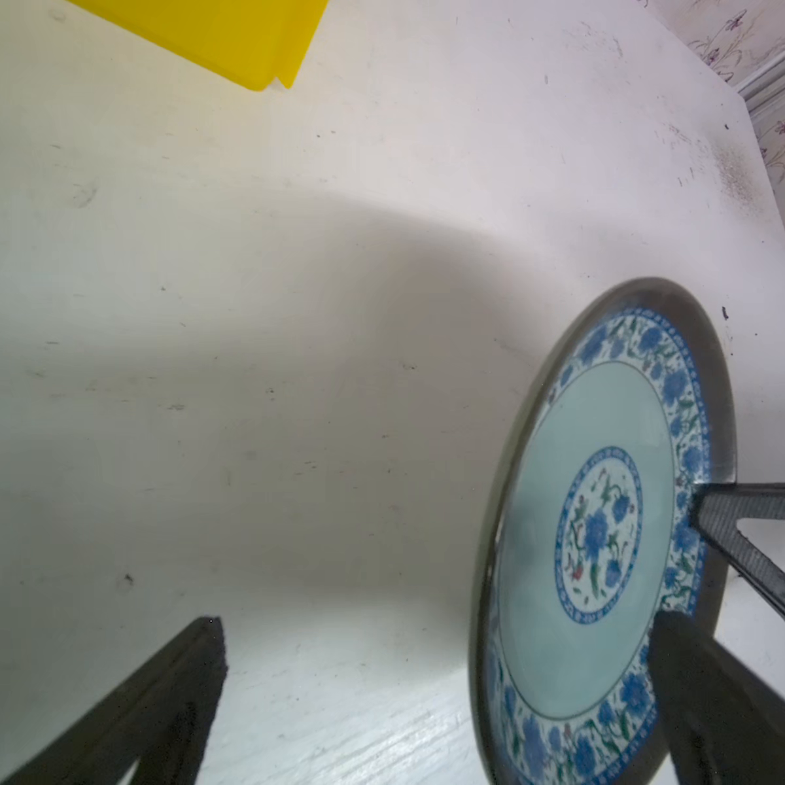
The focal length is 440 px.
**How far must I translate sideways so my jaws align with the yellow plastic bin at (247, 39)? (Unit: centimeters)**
left: 6.7

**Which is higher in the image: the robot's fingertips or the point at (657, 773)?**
the robot's fingertips

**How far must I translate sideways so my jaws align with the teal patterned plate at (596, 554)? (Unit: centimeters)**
right: 5.1

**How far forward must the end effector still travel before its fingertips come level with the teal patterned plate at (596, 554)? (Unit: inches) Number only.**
1.7

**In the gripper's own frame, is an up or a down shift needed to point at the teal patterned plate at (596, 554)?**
down

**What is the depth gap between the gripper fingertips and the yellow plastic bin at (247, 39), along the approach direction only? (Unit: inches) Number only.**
5.2

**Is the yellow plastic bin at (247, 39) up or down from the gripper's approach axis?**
up

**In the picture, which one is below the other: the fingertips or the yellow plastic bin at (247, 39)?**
the fingertips

